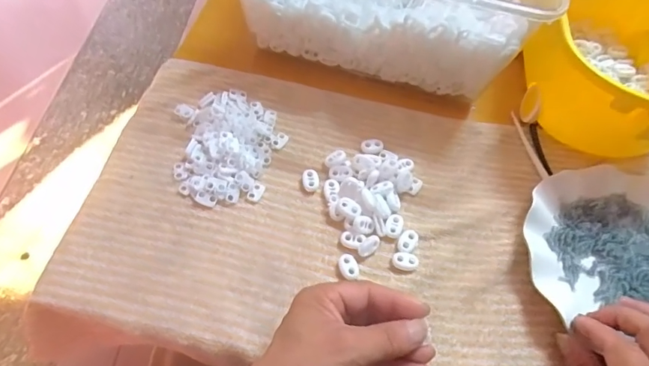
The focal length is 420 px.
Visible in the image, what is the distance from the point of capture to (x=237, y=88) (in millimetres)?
452

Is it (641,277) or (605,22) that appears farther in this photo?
(605,22)

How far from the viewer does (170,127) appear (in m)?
0.420

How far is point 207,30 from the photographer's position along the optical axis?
0.536 meters

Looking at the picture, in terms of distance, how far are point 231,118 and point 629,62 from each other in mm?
452

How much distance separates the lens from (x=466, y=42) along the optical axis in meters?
0.380

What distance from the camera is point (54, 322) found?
0.343m

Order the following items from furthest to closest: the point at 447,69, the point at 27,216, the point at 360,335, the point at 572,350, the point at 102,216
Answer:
the point at 27,216, the point at 447,69, the point at 102,216, the point at 572,350, the point at 360,335

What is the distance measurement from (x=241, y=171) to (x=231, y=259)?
82mm

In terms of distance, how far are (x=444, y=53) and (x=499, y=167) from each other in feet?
0.416

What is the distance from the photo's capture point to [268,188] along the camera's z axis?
1.299ft

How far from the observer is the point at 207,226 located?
0.371 metres

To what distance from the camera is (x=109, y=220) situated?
36.3 cm

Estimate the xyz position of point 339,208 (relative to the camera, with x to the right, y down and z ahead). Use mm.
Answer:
(13, 23, 379)

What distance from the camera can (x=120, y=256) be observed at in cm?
35.4

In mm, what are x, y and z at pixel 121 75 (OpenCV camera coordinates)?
(-535, -284, 1116)

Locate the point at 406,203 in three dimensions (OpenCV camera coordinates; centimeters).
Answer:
(7.7, 1.9, 39.6)

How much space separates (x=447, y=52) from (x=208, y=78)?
0.810ft

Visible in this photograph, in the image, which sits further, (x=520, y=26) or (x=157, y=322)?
(x=520, y=26)

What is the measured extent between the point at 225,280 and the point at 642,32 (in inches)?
21.01

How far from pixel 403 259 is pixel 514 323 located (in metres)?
0.103

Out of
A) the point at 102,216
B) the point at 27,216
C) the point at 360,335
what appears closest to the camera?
the point at 360,335

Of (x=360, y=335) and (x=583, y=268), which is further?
(x=583, y=268)
